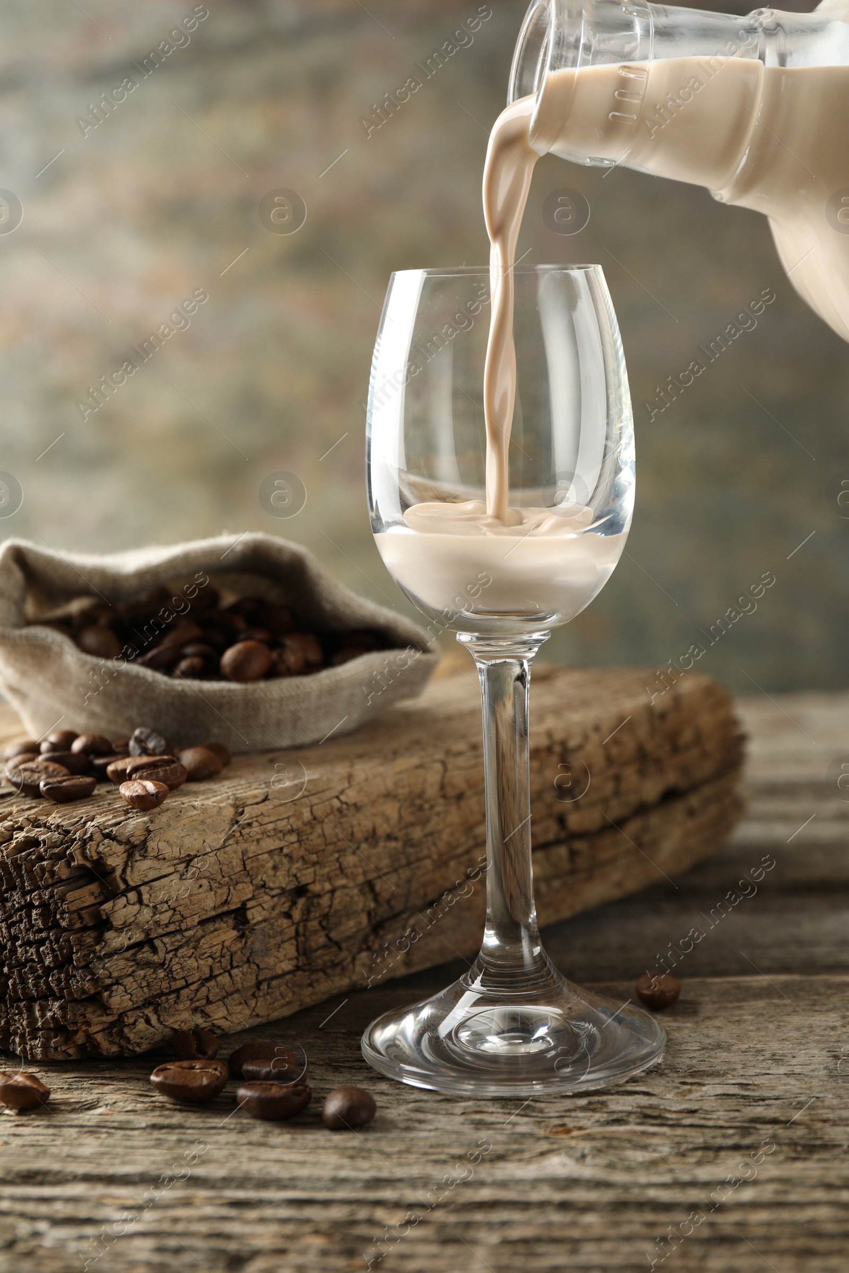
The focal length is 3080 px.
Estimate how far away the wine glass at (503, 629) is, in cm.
55.9
